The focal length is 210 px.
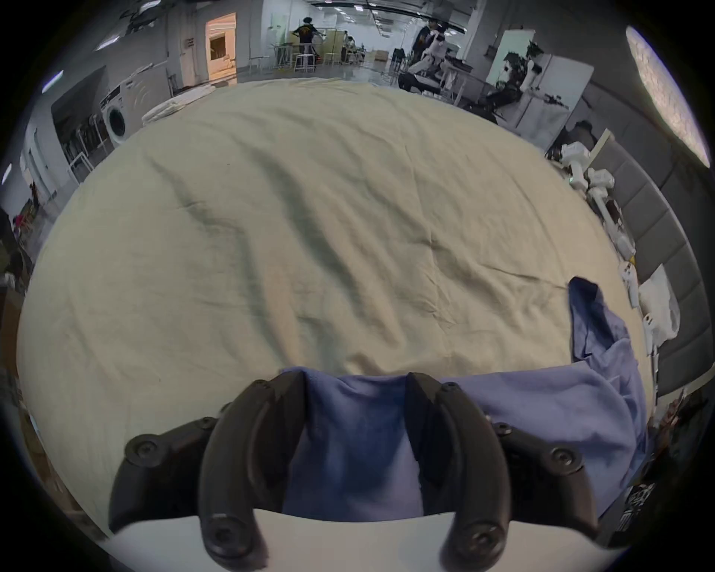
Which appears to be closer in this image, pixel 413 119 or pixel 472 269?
pixel 472 269

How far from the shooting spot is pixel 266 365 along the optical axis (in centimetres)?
10.0

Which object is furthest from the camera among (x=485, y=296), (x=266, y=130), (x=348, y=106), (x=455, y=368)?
(x=348, y=106)

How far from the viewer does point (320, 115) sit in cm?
25.8

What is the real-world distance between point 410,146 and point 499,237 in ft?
0.537

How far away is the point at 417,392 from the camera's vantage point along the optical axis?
0.296 ft

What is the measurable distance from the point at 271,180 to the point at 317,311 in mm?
131

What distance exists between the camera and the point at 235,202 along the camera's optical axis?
0.148 m

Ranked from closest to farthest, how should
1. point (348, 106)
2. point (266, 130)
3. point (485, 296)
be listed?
point (485, 296)
point (266, 130)
point (348, 106)

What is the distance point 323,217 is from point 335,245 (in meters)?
0.028

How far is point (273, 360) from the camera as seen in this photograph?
0.333 feet

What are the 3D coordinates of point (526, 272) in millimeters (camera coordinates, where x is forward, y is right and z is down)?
(159, 160, -13)

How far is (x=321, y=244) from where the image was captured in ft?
0.453

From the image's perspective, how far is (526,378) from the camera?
0.120m

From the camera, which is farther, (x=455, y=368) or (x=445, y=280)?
(x=445, y=280)

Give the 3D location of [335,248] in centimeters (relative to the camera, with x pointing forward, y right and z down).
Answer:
(13.8, -1.5, -2.5)

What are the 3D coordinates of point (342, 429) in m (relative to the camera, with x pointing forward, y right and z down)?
(0.095, -0.008, 0.076)

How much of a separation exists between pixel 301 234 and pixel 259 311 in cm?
6.0

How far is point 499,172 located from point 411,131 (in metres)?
0.158

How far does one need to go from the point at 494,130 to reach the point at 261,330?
2.619ft

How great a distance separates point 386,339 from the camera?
0.116 meters

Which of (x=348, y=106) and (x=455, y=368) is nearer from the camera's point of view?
(x=455, y=368)

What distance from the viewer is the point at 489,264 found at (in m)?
0.154
